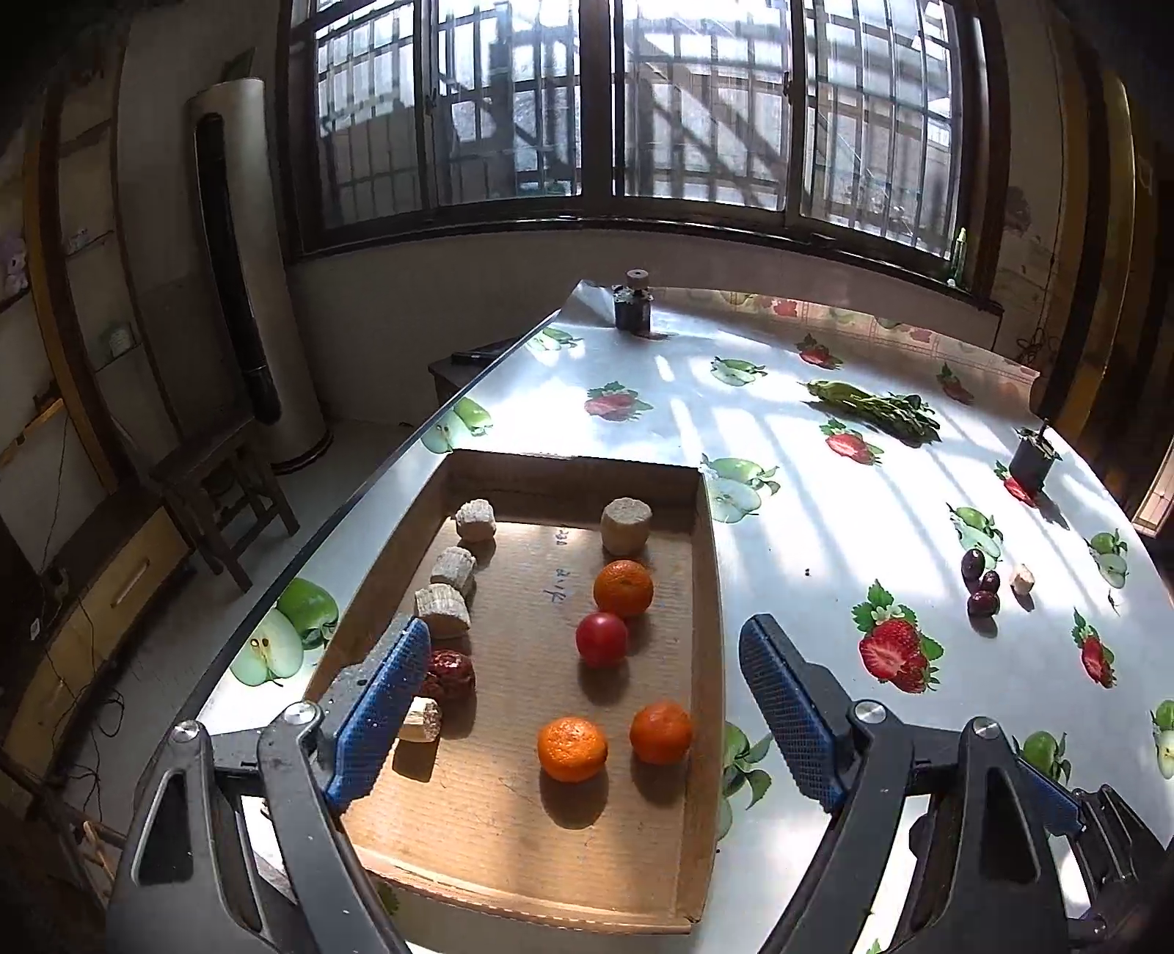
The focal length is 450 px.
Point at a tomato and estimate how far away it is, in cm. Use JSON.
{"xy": [602, 639], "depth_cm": 23.3}
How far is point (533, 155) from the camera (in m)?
1.197
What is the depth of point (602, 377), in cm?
54.3
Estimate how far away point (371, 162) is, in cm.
133.9
